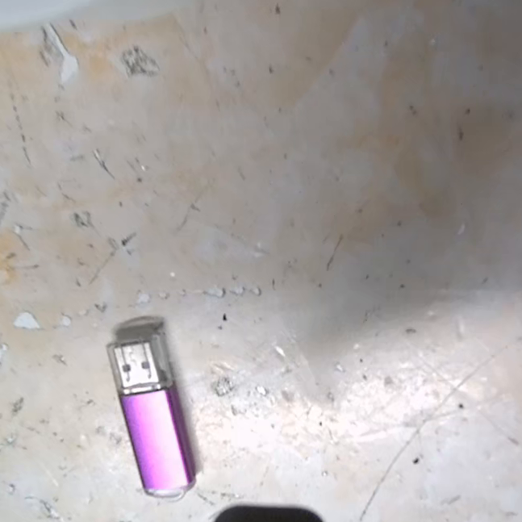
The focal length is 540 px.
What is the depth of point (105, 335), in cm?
16.8
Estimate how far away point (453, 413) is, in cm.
15.9
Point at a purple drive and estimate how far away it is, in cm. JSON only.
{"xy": [139, 350], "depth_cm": 16.1}
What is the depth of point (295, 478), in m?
0.173
